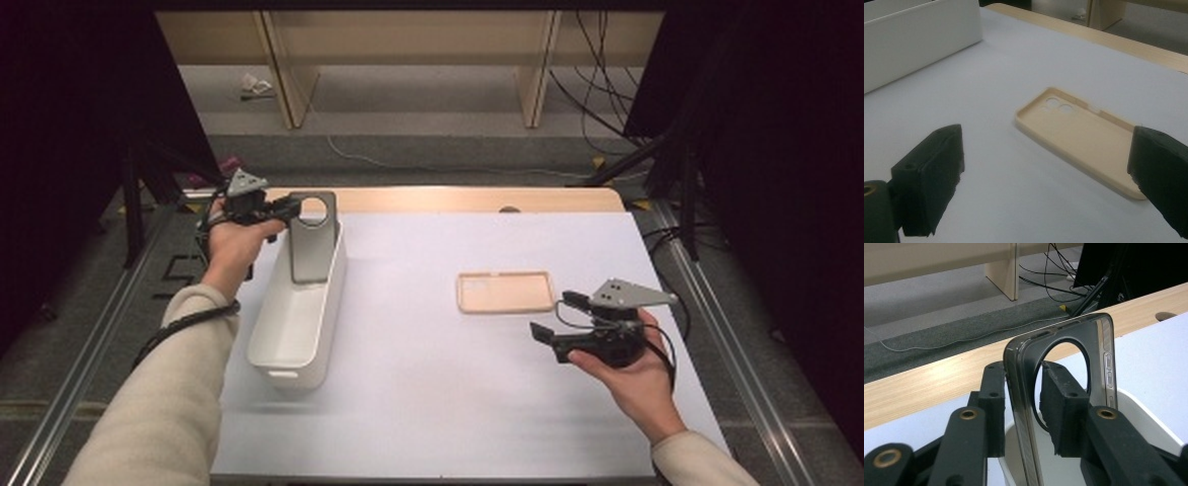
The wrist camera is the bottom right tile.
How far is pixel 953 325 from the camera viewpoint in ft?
4.987

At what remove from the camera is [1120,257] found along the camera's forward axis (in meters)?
1.293

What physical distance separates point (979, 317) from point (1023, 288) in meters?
0.561

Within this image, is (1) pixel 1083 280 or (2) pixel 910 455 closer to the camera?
(2) pixel 910 455

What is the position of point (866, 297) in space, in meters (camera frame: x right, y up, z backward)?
(-1.369, 0.580, -1.758)

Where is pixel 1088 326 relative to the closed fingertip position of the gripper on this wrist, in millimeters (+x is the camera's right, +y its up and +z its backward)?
(34, 28, -6)

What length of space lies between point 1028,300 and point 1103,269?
0.590 meters

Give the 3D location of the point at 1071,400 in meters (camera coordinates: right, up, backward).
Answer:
(0.015, -0.012, -0.077)

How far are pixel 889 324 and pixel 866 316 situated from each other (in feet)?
0.818

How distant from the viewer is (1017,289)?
1.691 metres

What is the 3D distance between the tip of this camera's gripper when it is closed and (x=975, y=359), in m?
0.241

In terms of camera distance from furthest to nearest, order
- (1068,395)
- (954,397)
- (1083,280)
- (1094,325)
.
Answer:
(1083,280) > (954,397) > (1094,325) > (1068,395)

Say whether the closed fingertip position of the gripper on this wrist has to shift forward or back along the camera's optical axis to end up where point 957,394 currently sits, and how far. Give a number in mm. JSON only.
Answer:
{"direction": "forward", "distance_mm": 177}

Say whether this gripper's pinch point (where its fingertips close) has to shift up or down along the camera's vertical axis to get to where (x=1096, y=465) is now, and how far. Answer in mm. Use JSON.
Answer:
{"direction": "down", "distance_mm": 23}

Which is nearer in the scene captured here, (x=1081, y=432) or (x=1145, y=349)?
(x=1081, y=432)

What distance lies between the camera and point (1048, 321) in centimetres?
158.4

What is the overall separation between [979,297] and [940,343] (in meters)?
0.621

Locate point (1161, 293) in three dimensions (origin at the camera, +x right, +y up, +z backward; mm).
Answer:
(297, 156, -513)

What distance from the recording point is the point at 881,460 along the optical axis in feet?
0.166

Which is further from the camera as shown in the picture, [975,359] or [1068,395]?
[975,359]

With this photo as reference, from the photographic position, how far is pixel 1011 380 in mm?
96

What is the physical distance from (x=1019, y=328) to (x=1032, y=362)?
1439mm

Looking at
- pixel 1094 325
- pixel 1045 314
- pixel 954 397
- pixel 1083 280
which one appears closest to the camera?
pixel 1094 325

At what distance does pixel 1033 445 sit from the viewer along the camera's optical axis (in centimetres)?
9.8

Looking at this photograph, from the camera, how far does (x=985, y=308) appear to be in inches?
66.27

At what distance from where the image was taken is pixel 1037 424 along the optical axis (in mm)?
98

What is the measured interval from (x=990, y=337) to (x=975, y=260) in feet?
1.719
